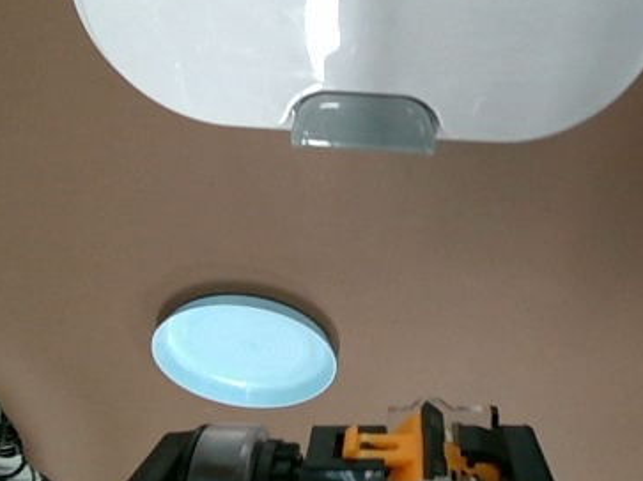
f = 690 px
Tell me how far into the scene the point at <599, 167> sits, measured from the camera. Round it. About 20in.
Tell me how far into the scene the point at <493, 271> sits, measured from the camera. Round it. About 24in.
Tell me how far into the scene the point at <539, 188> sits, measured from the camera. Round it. About 21in.
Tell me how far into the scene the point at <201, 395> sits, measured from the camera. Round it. About 31in.
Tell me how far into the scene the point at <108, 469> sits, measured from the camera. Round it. About 39in.
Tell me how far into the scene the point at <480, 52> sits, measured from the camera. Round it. About 11in.
